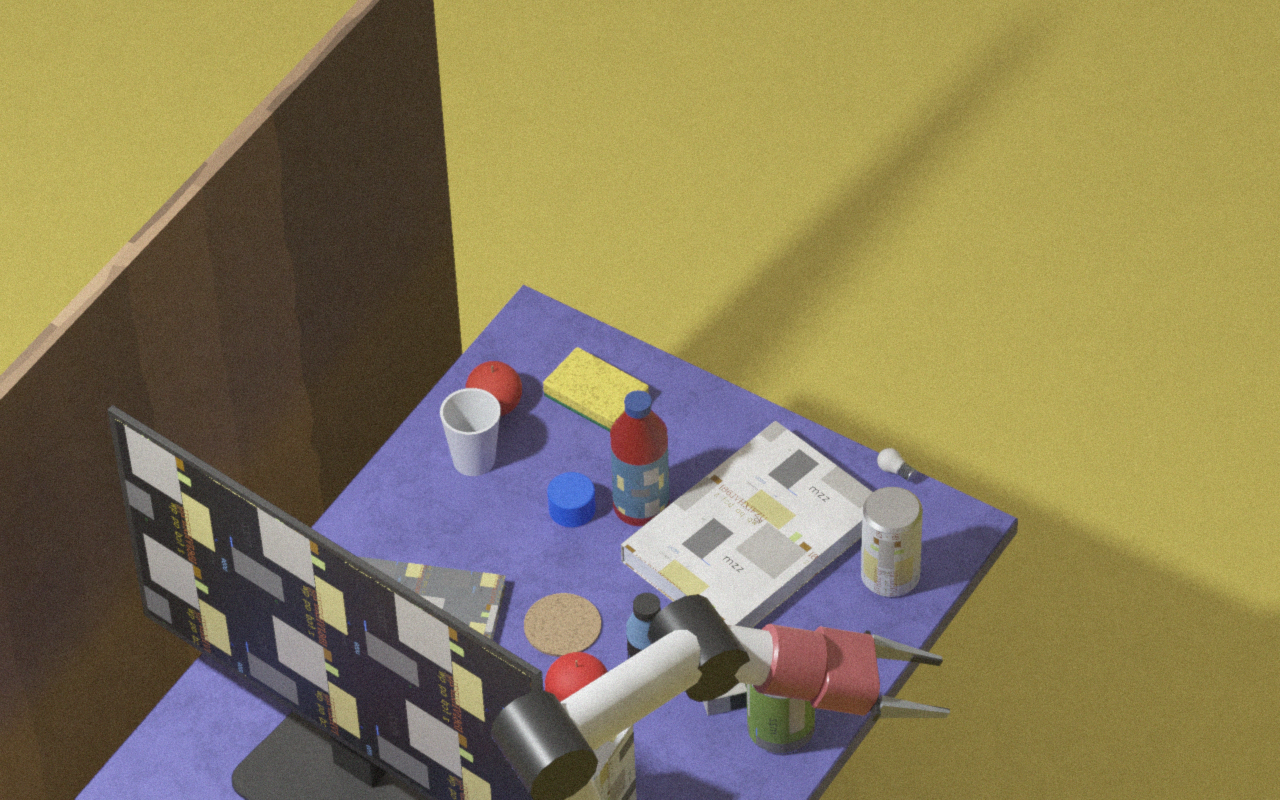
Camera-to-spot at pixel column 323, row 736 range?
4.81 m
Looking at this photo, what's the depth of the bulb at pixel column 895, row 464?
5.03 m
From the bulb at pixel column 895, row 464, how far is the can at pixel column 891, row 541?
0.19 m
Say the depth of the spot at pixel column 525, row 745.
4.25 m
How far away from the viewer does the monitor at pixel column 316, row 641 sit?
4.60 m
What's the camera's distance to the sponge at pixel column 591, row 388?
5.10 m
